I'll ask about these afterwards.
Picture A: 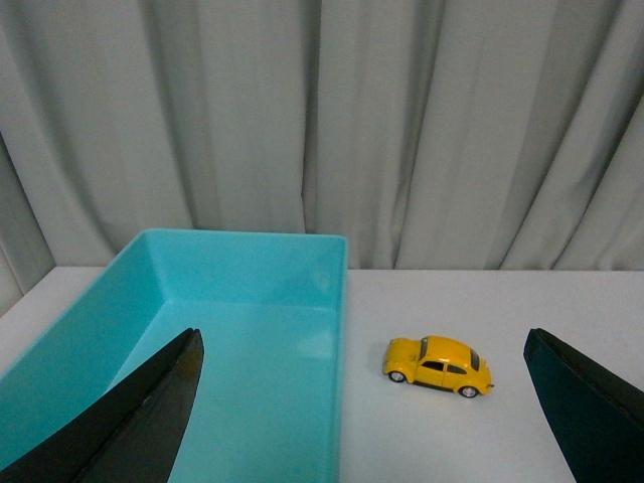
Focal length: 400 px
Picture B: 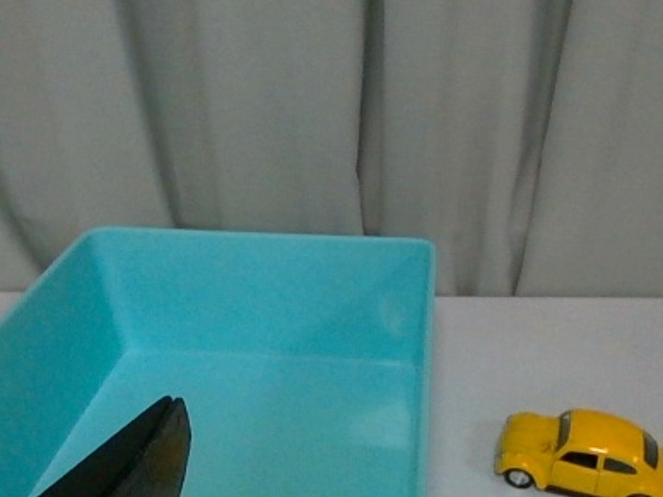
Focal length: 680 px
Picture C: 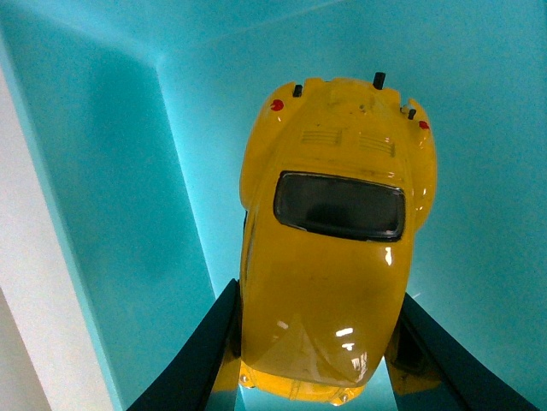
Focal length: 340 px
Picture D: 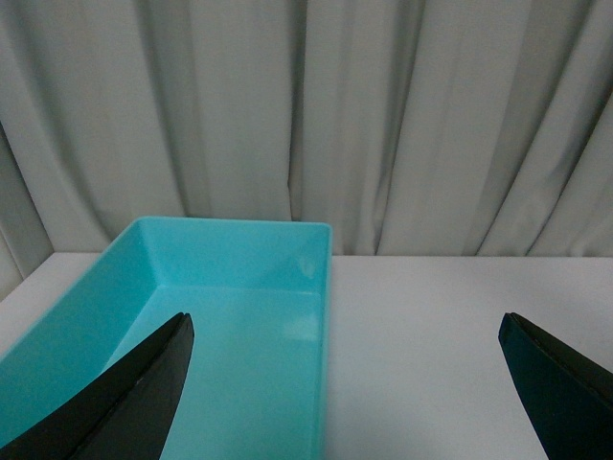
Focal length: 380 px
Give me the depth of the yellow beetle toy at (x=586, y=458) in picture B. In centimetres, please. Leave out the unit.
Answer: 37.1
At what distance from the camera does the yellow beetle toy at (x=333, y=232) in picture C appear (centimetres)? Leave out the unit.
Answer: 6.8
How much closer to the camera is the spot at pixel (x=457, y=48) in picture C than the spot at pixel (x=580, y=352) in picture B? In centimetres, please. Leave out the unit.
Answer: 31.3
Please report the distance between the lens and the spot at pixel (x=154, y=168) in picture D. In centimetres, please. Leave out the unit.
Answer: 47.2
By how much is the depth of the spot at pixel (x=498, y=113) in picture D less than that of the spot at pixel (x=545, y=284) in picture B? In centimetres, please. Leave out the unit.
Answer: 11.4
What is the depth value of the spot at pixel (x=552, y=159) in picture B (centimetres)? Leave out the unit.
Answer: 48.0
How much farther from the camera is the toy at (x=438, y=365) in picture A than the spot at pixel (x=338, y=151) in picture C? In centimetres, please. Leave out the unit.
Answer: 31.4
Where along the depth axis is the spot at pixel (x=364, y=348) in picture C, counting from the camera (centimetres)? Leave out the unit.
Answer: 7.4
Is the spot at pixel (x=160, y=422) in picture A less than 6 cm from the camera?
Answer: No
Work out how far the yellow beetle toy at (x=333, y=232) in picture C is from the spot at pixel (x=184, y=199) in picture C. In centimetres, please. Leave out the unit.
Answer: 17.1
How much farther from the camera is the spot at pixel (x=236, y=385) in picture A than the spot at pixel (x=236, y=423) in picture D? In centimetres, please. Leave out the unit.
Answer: 5.3
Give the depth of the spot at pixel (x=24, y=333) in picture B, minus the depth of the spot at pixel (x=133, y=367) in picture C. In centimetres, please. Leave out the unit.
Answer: 25.6
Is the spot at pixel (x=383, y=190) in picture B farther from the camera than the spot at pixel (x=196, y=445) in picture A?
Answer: Yes
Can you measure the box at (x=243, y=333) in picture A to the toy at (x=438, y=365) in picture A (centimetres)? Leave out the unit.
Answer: 21.7
